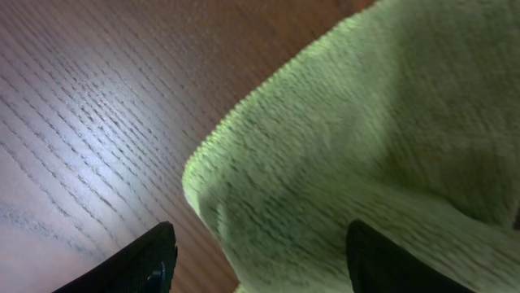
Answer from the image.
Q1. Would the green cloth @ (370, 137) remain out ahead of the end effector after it moves 0.8 in forward? Write 1 for yes and 0 for no.
A1. 1

Q2. pointing at the green cloth: required horizontal and vertical move
(in inches)
A2. right: 2.2 in / up: 0.8 in

